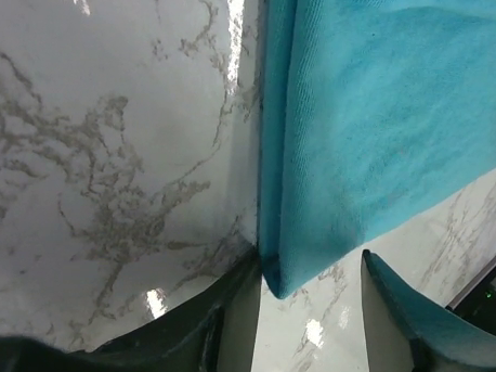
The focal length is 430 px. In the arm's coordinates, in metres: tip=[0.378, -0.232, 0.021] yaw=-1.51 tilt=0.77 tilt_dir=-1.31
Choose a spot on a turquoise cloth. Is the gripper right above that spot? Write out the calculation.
Turquoise cloth: pixel (412, 54)
Where the gripper would land: (306, 260)
Offset right in the picture ~ 0.041 m
Offset up in the picture ~ 0.063 m
Picture right, in the arm's axes = (cos(yaw), sin(yaw)) = (cos(-1.51), sin(-1.51)) = (0.061, -0.998)
Picture up, in the arm's axes = (-sin(yaw), cos(yaw)) = (0.998, 0.061)
Move = offset right * picture right + offset up * picture up = 0.041 * (0.061, -0.998) + 0.063 * (0.998, 0.061) = (0.065, -0.037) m
New position = tip + move = (0.378, -0.232) + (0.065, -0.037) = (0.443, -0.269) m
Length of the move = sqrt(0.065**2 + (-0.037)**2) = 0.075 m
Lined up (within 0.02 m)? 0.075 >= 0.02, so no
